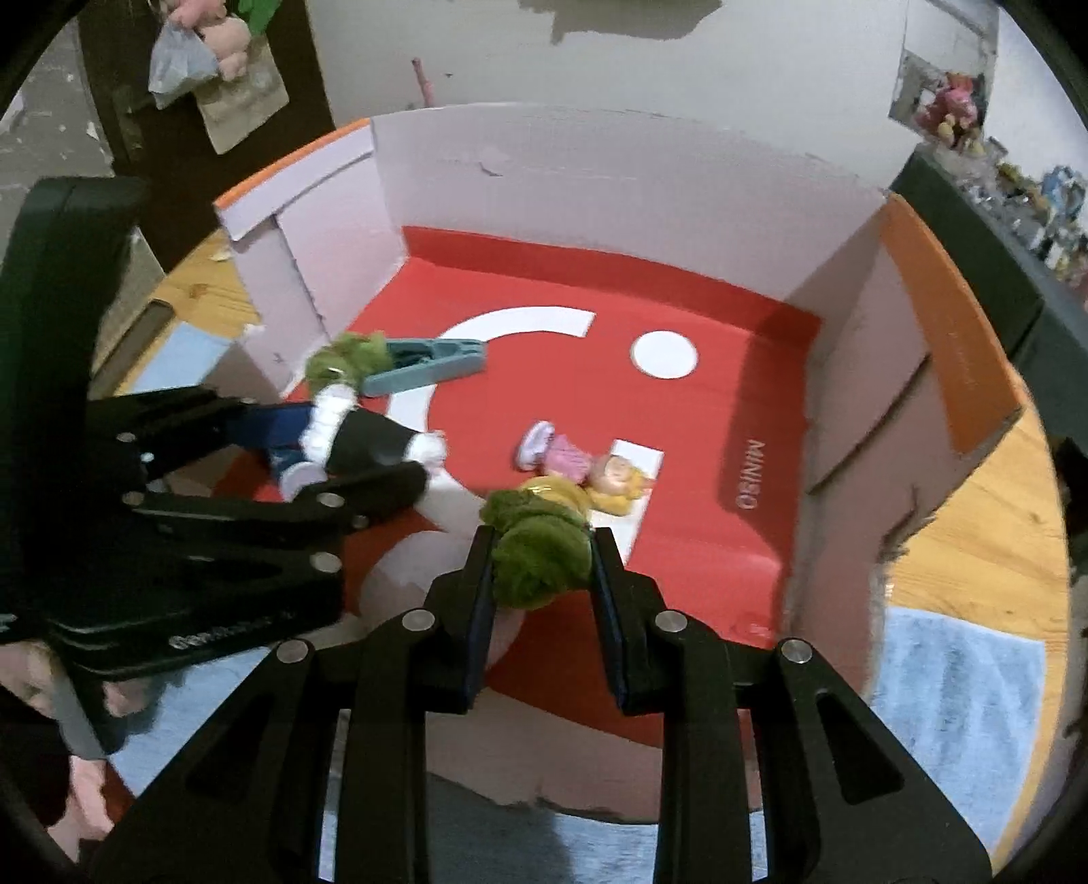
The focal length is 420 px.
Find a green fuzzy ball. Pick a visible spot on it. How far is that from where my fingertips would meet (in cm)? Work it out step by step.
Where the fingertips would meet: pixel (540, 566), depth ≈ 12.9 cm
Green fuzzy ball: pixel (542, 557), depth ≈ 10.7 cm
Forward = object depth − fingertip depth = 10.7 − 12.9 = -2.2 cm
Right of the fingertips ≈ 0.0 cm
Down from the fingertips ≈ -0.9 cm
Total distance = √(forward² + right² + down²) = √((-2.2)² + 0.0² + (-0.9)²) = 2.4 cm
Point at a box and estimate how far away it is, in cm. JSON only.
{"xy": [723, 311], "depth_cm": 18.7}
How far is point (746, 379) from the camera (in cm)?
17.6
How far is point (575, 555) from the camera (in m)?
0.108
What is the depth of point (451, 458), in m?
0.166
